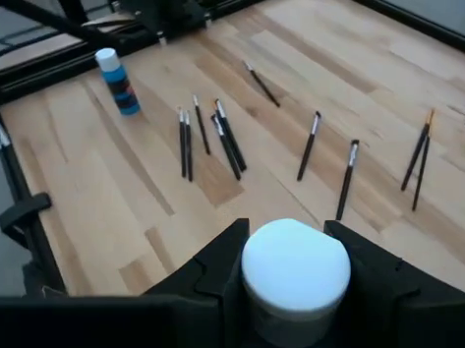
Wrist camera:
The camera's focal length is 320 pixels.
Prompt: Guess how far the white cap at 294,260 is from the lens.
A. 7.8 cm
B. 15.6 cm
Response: A

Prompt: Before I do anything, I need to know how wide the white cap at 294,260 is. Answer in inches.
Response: 1.0 in

